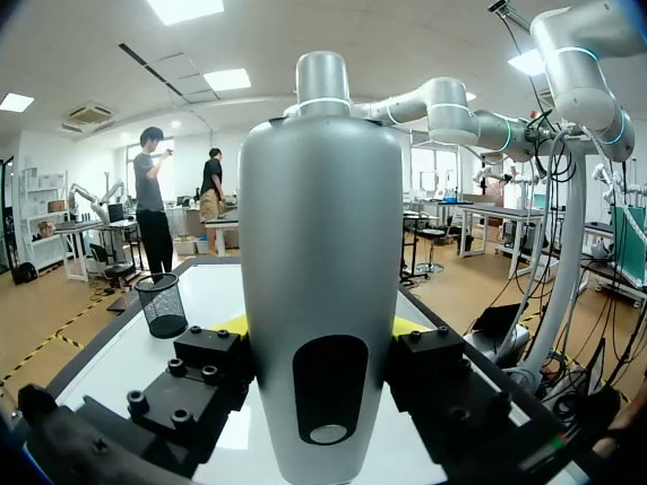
Which is closer to the camera if you compare pixel <454, 86> and pixel <218, 72>?

Pixel <454, 86>.

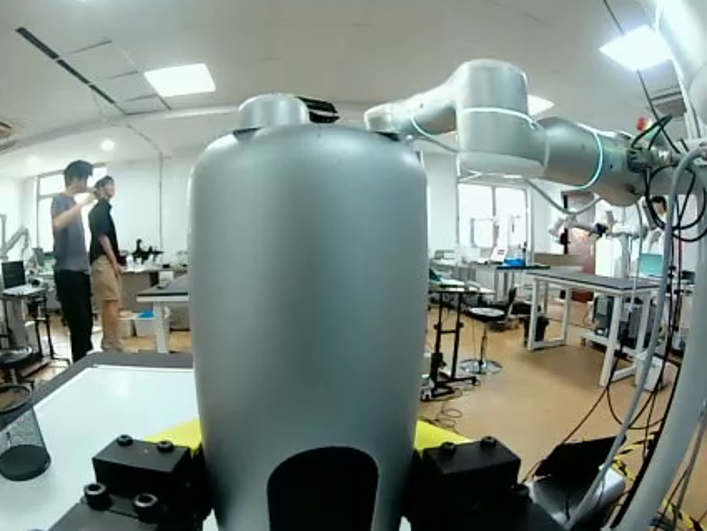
Which is closer to the camera if you compare pixel <558, 373> and pixel <463, 198>?

Pixel <558, 373>.

